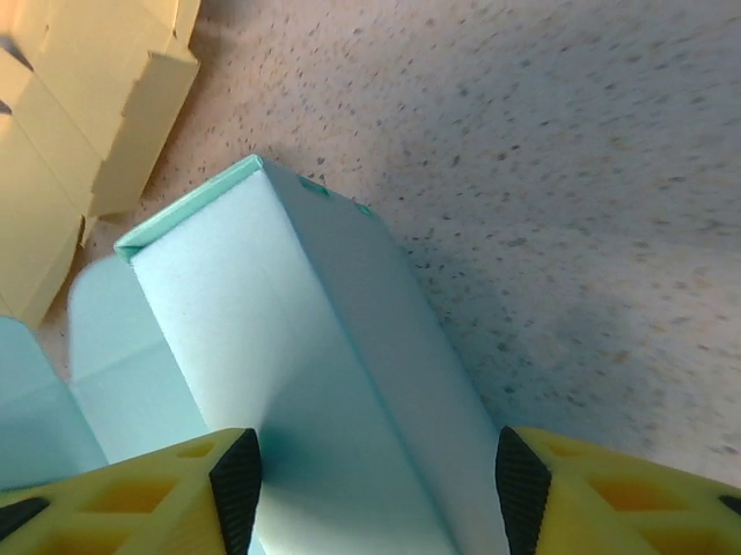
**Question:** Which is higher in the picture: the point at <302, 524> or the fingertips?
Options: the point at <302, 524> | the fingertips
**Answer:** the fingertips

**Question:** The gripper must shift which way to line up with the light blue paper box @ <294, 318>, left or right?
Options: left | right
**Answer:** left

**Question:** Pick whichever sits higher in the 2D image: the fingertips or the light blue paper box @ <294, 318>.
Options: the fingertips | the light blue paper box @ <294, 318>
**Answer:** the light blue paper box @ <294, 318>

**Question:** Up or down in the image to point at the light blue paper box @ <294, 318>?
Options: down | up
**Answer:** up

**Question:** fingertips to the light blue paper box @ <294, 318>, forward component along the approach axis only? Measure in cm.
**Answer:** 1.3 cm

